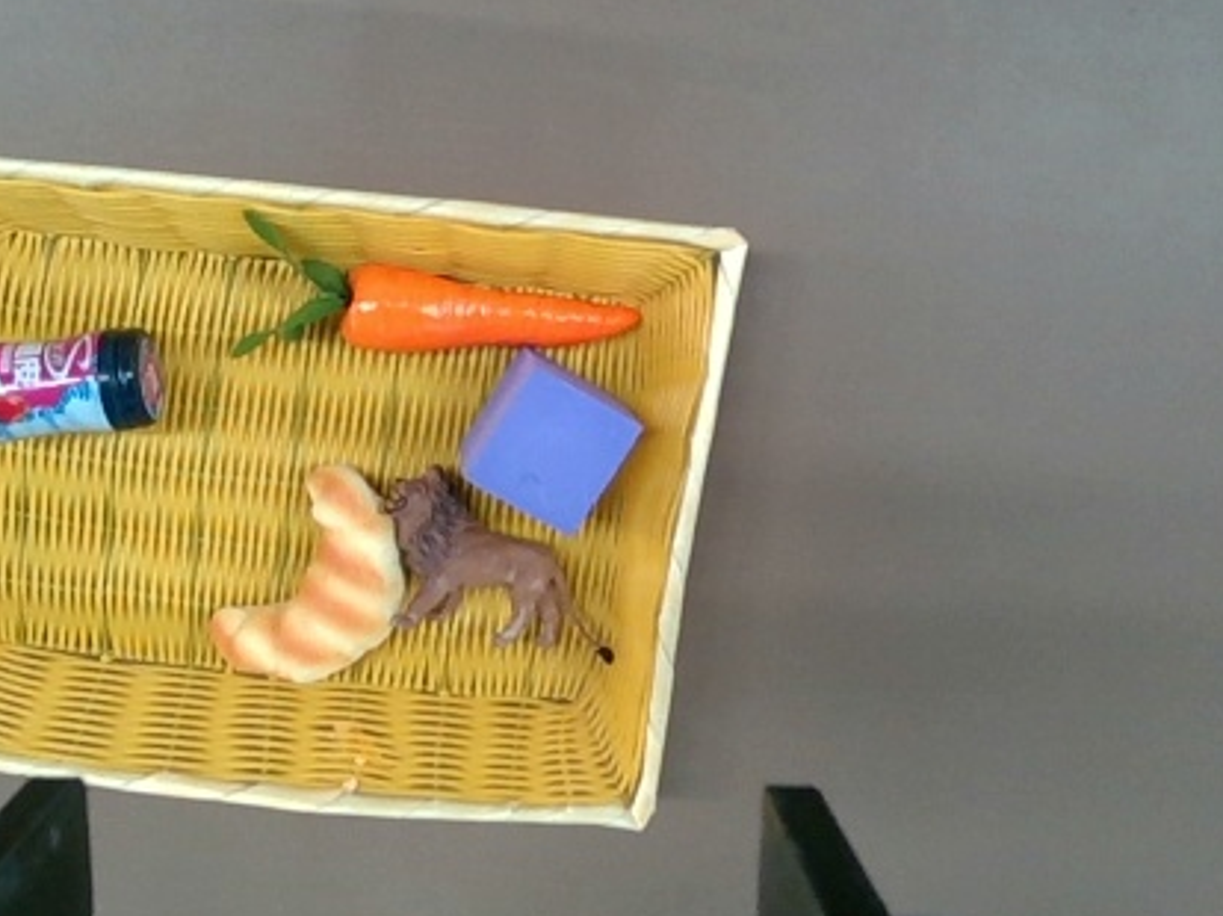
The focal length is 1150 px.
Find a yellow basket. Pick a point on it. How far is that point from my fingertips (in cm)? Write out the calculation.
Where the fingertips would meet: at (437, 810), depth ~ 16.4 cm
Yellow basket: at (42, 580), depth ~ 58.9 cm
Ahead = object depth - fingertip depth = 58.9 - 16.4 = 42.5 cm
Right of the fingertips ~ -23.2 cm
Down from the fingertips ~ 3.6 cm
Distance = sqrt(ahead**2 + right**2 + down**2) = sqrt(42.5**2 + (-23.2)**2 + 3.6**2) = 48.6 cm
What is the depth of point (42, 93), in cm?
55.0
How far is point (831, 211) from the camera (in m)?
0.571
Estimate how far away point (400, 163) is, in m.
0.561
